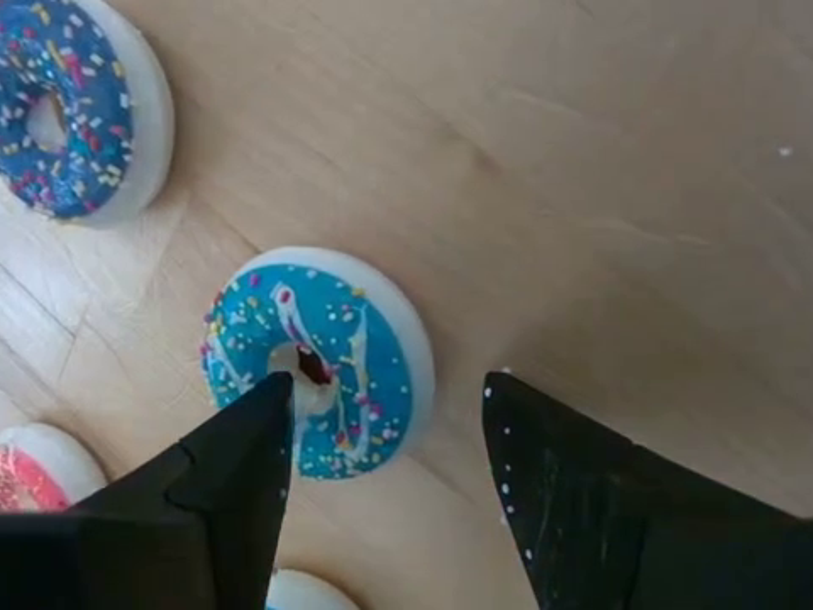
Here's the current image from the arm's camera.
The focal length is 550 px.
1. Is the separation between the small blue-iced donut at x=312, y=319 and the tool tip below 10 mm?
no
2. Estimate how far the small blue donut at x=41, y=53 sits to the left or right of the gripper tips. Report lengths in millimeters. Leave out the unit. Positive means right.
-70
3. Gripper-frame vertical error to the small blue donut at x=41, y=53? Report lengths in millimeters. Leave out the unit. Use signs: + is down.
-64
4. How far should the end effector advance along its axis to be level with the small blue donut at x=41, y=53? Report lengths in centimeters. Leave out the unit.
1.9
